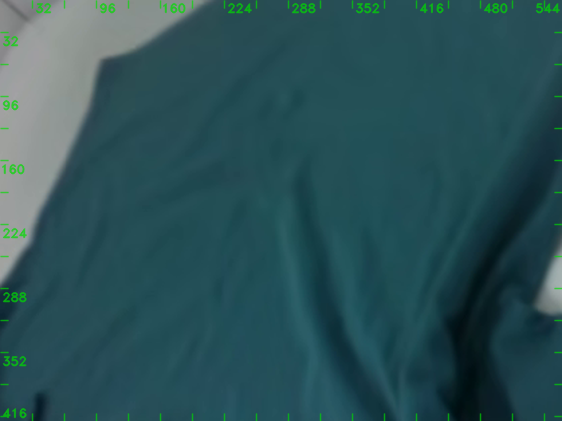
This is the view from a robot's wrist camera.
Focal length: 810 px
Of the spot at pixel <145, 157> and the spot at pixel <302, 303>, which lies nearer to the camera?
The spot at pixel <302, 303>
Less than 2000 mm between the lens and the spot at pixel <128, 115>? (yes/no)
Yes
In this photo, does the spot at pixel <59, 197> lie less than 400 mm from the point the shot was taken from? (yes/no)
No
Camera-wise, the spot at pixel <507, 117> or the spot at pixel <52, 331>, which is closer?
The spot at pixel <507, 117>
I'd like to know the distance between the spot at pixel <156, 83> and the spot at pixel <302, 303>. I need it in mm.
Roughly 388 mm
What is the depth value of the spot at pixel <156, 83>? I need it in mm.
Roughly 742 mm
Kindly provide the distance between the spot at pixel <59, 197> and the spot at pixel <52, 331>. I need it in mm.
Roughly 179 mm
